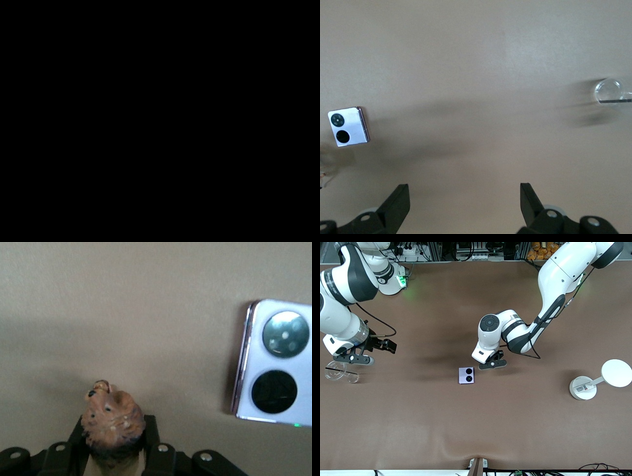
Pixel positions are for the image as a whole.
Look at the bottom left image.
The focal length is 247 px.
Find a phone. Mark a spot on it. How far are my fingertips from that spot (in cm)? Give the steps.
Where the fingertips would meet: at (117, 442), depth ≈ 16.4 cm
Phone: at (284, 365), depth ≈ 16.3 cm
Forward = object depth − fingertip depth = 16.3 − 16.4 = -0.1 cm
Right of the fingertips ≈ 11.1 cm
Down from the fingertips ≈ -5.2 cm
Straight-line distance = √(forward² + right² + down²) = √((-0.1)² + 11.1² + (-5.2)²) = 12.3 cm
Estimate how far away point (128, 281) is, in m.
0.176
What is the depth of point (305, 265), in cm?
17.2
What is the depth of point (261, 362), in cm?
16.2
